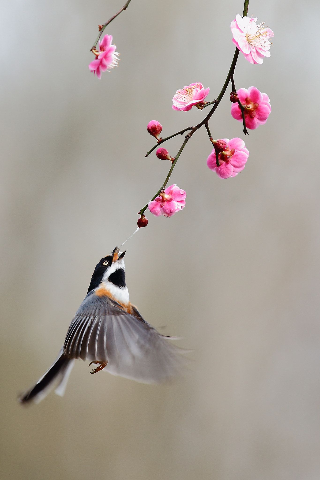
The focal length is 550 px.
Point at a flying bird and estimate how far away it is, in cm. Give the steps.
Location: (111, 337)
Edge pixels: (21, 402), (139, 314)
Apparent size = √((139 − 21)² + (402 − 314)²) = 147 px
Real size ≈ 8.9 cm
Depth = focal length × real size / apparent size = 550 × 8.9 / 147 = 33.3 cm
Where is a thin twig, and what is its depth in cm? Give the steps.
Location: (240, 106)
Edge pixels: (232, 75), (247, 134)
Apparent size = √((247 − 232)² + (134 − 75)²) = 61 px
Real size ≈ 3.0 cm
Depth = focal length × real size / apparent size = 550 × 3.0 / 61 = 27.0 cm
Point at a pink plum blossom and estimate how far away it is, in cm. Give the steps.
Location: (251, 38)
Edge pixels: (236, 15), (263, 60)
Apparent size = √((263 − 236)² + (60 − 15)²) = 52 px
Real size ≈ 2.6 cm
Depth = focal length × real size / apparent size = 550 × 2.6 / 52 = 27.5 cm
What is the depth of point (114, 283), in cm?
40.9
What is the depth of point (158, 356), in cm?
31.5
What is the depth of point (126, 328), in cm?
32.8
